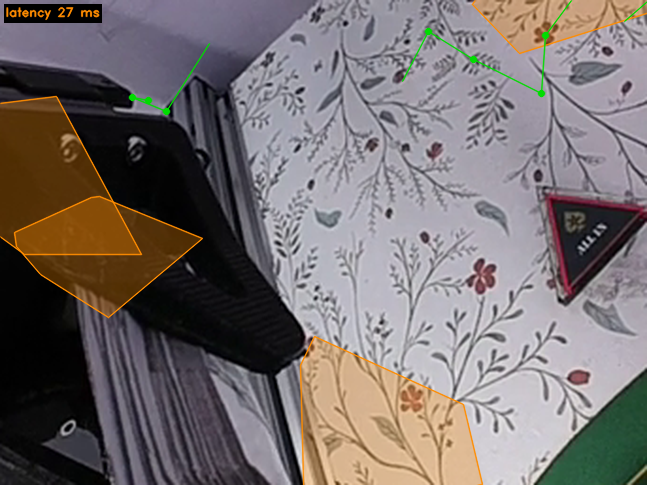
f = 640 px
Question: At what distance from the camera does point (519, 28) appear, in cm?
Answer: about 39.1 cm

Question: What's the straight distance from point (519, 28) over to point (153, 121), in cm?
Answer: about 31.2 cm

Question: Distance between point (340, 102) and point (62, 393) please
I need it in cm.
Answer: about 36.6 cm

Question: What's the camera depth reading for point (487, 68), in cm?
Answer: about 39.7 cm

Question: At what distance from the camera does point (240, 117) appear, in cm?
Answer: about 58.1 cm

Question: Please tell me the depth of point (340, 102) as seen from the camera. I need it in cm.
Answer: about 48.8 cm

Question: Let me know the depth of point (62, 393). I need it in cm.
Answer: about 16.5 cm

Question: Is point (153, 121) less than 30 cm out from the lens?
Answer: yes

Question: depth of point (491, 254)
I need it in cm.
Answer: about 34.4 cm

